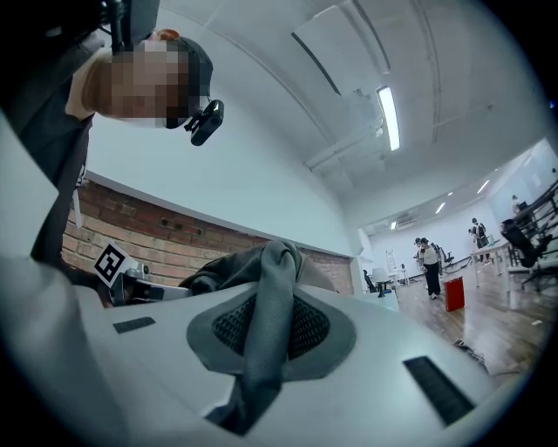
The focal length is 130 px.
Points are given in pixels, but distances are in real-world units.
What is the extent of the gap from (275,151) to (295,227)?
91.3 cm

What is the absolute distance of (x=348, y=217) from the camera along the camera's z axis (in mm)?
2925

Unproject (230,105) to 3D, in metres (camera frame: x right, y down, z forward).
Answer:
(-0.472, -1.216, 1.102)

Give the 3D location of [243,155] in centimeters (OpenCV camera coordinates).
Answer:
(-25.4, -51.7, 99.1)

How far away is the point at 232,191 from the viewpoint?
0.795m

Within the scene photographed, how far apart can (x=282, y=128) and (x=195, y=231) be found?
188.8 centimetres

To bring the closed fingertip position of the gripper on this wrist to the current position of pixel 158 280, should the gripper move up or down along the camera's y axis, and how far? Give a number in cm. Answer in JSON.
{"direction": "down", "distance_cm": 22.5}

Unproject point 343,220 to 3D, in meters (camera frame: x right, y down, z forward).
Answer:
(1.471, 0.012, 2.678)

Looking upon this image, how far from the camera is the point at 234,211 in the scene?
2.480ft

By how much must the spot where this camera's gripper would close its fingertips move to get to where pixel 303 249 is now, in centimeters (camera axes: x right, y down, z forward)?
(32.1, 26.9, 130.7)

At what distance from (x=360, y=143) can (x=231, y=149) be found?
1.864m

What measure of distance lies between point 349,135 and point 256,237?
6.049 feet

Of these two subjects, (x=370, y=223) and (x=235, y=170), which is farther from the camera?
(x=370, y=223)

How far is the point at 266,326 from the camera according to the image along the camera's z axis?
0.073 metres

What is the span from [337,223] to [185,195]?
233.7 cm

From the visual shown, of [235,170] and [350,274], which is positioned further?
[350,274]

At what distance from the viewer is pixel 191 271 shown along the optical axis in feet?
1.931

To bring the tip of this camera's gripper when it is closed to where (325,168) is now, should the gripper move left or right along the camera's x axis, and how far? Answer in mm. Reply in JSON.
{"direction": "right", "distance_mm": 1001}

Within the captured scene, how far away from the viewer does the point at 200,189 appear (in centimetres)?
64.6

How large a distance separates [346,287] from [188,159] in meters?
2.834

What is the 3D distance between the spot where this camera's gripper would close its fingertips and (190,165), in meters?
0.793

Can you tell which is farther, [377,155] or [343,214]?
[343,214]

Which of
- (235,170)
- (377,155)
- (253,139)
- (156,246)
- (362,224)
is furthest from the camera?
(362,224)

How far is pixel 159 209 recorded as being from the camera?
0.554 m

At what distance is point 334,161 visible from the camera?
2271 millimetres

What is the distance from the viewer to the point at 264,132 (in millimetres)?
1407

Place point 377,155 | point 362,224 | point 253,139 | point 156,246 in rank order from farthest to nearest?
point 362,224, point 377,155, point 253,139, point 156,246
